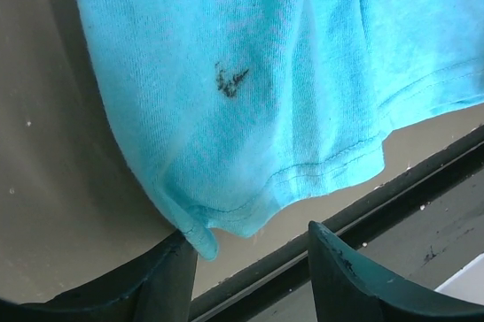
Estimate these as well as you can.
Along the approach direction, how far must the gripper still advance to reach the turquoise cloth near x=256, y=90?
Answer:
0.019 metres
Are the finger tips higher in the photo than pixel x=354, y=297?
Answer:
yep
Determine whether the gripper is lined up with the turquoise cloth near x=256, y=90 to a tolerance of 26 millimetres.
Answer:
nope
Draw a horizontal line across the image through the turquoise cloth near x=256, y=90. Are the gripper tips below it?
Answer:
yep
